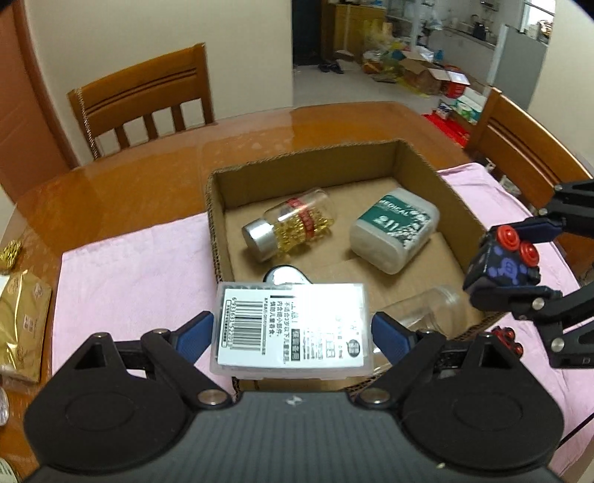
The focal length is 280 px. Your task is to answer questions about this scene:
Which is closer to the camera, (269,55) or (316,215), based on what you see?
(316,215)

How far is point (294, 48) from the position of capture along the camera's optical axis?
9.816 feet

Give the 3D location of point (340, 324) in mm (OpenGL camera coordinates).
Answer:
(25, -40, -144)

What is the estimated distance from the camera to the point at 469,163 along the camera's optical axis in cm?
43.3

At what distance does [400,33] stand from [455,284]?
4.295m

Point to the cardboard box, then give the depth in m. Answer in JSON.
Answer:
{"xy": [304, 159], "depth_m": 0.316}

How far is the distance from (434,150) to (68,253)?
0.645m

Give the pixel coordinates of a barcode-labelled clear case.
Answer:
(291,328)

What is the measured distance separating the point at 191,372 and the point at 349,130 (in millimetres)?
502

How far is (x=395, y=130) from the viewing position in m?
0.487

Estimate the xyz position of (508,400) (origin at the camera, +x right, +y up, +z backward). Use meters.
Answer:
(0.052, -0.037, -0.045)

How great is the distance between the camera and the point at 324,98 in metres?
2.292

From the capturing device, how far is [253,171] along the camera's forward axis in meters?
0.306

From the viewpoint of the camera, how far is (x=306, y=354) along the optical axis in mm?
136

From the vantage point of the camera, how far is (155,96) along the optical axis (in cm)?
58.3

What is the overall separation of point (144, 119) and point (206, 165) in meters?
0.416

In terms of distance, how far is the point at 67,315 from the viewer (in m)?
0.253

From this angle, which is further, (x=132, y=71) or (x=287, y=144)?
(x=132, y=71)

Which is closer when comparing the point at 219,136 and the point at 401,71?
the point at 219,136
